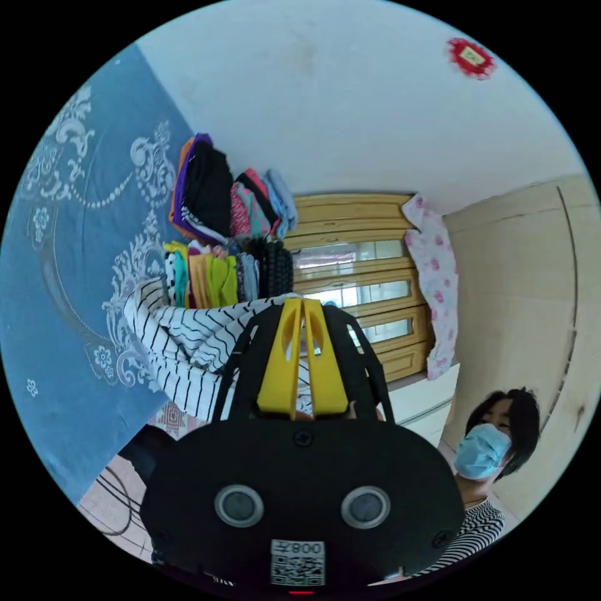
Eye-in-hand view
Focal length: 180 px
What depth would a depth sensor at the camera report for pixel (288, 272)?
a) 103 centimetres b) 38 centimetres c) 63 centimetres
a) 103 centimetres

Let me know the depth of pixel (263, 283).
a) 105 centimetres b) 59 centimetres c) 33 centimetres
a) 105 centimetres

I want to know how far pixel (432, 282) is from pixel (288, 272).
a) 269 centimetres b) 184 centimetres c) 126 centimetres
b) 184 centimetres

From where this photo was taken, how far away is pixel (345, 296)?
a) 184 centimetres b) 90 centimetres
a) 184 centimetres

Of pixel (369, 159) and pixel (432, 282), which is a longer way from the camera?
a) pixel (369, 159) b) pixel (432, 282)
b) pixel (432, 282)

